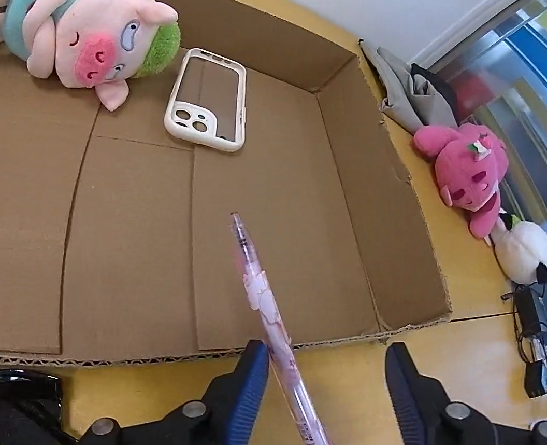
Query: How far apart are the open cardboard box @ (408, 195) and the point at (427, 0) in real space, point to point (cm)?
Result: It comes to 76.3 centimeters.
Query: What is the depth value of the open cardboard box @ (408, 195) (cm)?
Result: Roughly 26.0 centimeters.
Query: Using depth, how far is the point at (239, 24) from the point at (473, 151) (cm)?
Result: Approximately 39.2 centimeters.
Query: How much distance separates the camera from the point at (159, 89) (cm)?
Result: The camera is 27.3 centimeters from the point at (159, 89).
Query: I'd like the distance from the camera to the point at (490, 40). Give it in cm.
Result: Its depth is about 69.4 centimeters.
Query: i need the depth for the point at (473, 151)
Give it in cm.
Result: Depth: 43.0 centimeters.
Query: Please report the distance between the lens and the point at (322, 303). Give it in cm.
Result: Close to 24.9 centimeters.
Query: Tell me the distance between the point at (159, 89) and the point at (322, 303). Give it in cm.
Result: ~24.6 centimeters
